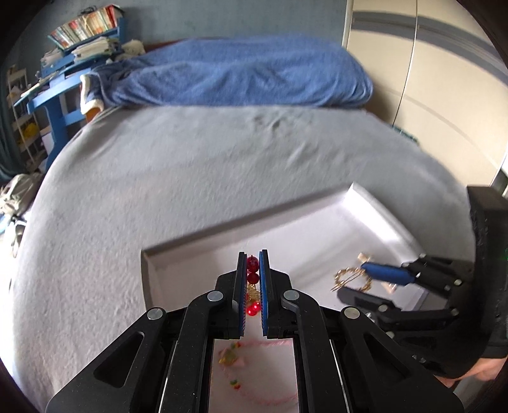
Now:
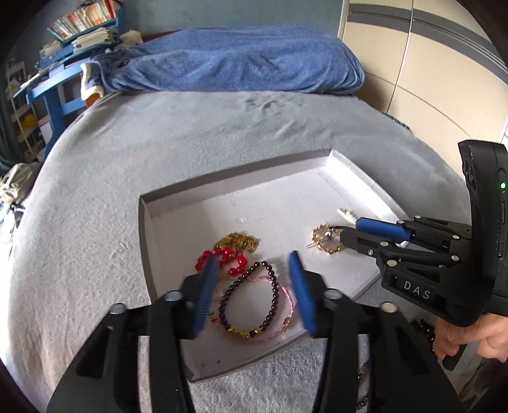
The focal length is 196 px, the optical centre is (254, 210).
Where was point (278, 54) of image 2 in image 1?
[284, 66]
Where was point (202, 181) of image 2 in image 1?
[211, 232]
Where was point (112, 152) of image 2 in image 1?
[110, 180]
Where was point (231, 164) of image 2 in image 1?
[242, 201]
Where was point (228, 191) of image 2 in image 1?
[240, 239]
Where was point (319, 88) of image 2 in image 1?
[328, 101]
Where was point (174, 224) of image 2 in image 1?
[183, 279]
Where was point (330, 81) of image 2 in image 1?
[339, 94]
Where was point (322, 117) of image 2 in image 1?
[333, 136]
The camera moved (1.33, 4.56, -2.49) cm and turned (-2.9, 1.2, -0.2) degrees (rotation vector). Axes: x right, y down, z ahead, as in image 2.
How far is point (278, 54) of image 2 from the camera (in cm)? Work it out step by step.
In image 1: (284, 66)
Lens distortion: too large to triangulate
Estimated depth ≈ 71.9 cm
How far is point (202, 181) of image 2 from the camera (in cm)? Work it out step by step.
In image 1: (211, 232)
Lens distortion: small
Corrected for the turn = (211, 232) rotated by (2.9, -1.2, 0.2) degrees = (207, 222)
Parallax in y = 222 − 181 = 41 px
Pixels from centre = 222 − 210 = 12 px
Depth = (focal length × move down − pixels from centre × move ahead) ÷ parallax = (196 × 4.56 − 12 × (-2.49)) ÷ 41 = (893.76 − (-29.88)) ÷ 41 = 923.64 ÷ 41 = 22.5 cm
